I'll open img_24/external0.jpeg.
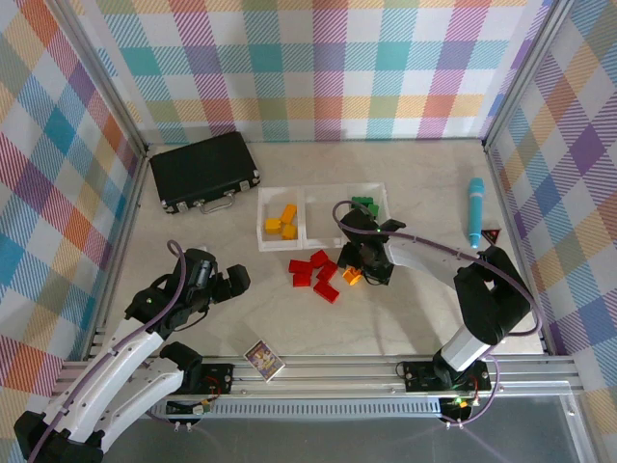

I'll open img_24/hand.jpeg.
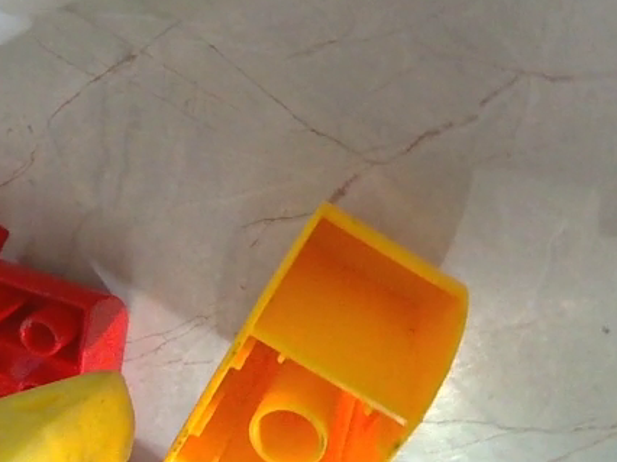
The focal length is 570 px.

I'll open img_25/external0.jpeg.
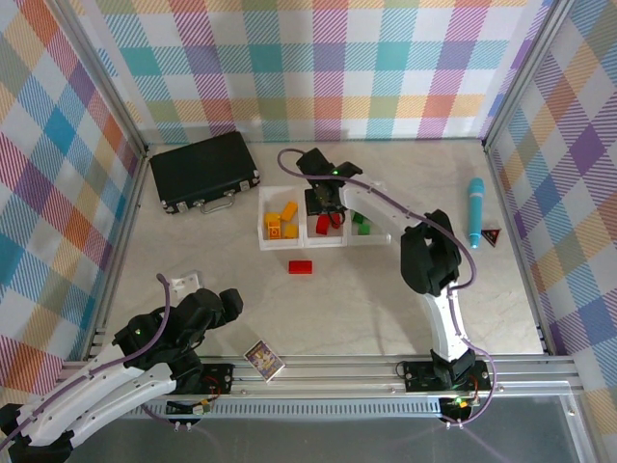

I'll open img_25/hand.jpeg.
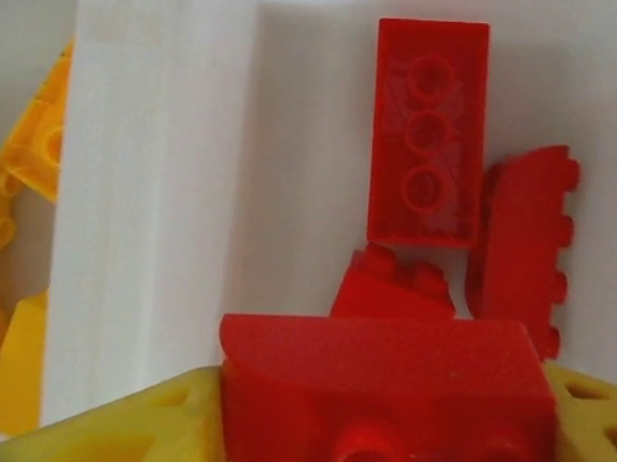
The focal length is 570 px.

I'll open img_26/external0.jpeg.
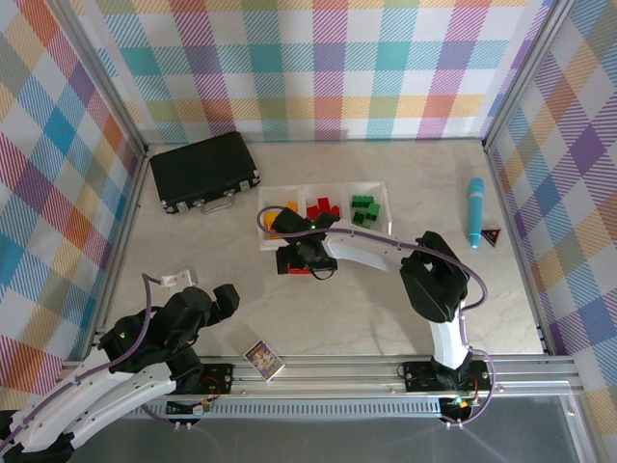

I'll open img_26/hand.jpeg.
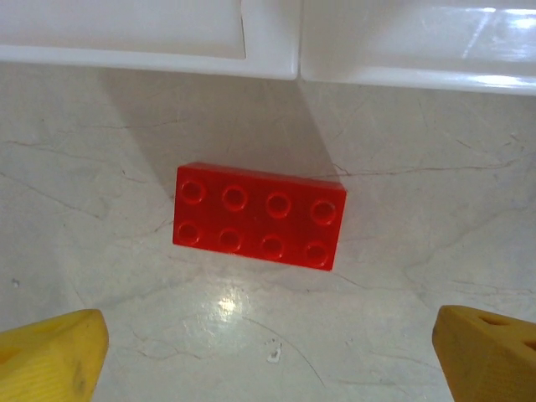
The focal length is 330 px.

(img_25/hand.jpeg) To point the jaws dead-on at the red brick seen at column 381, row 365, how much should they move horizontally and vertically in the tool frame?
right 0 mm, up 19 mm
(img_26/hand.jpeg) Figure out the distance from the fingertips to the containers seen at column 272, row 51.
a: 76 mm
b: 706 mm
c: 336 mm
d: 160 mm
a
